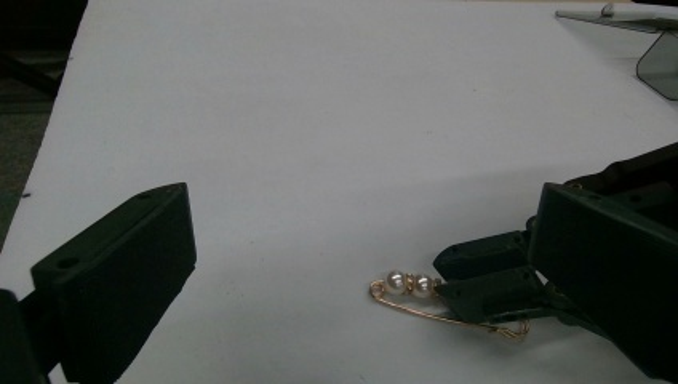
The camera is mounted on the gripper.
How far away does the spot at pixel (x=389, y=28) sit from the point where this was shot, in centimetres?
About 34.0 centimetres.

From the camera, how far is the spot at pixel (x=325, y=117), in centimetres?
About 24.1 centimetres.

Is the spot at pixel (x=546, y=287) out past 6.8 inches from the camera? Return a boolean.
False

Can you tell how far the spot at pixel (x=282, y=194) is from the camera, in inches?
About 7.6 inches.

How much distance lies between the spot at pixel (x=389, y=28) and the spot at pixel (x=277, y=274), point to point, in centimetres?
About 27.8 centimetres.

